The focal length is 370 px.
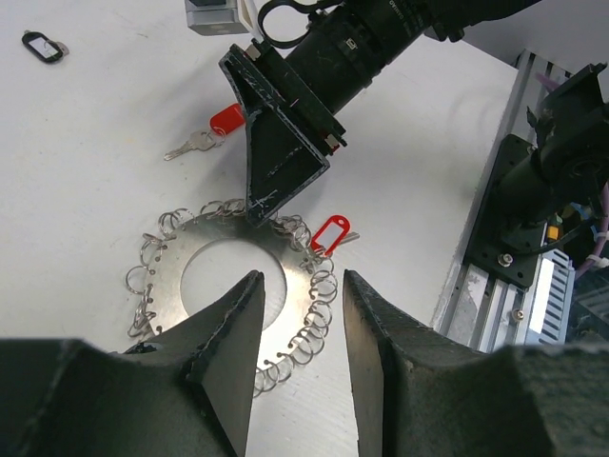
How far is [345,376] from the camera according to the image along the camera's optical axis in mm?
298

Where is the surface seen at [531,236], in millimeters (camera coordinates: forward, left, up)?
(389, -238, -5)

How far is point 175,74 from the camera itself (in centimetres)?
40.4

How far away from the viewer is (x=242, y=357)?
0.10 meters

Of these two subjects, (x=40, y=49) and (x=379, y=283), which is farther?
(x=40, y=49)

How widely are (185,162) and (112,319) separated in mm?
156

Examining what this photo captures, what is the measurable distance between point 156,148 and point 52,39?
0.18 m

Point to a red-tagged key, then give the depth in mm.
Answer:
(330, 231), 353 mm

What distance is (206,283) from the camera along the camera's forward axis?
30.9cm

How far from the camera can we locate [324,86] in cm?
26.3

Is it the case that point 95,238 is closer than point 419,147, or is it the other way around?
point 95,238

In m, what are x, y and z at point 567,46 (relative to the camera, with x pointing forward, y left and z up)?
(0.545, -0.388, 0.274)

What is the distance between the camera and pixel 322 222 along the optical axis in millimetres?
357

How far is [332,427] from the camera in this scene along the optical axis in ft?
0.92

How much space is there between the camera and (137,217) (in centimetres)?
32.2

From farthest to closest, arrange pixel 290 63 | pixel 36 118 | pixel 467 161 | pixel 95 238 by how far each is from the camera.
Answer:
pixel 467 161 > pixel 36 118 > pixel 95 238 > pixel 290 63

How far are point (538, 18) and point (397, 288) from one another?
1.585ft

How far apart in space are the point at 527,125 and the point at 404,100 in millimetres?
174

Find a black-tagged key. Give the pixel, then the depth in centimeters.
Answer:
[43,45], 37.9 centimeters
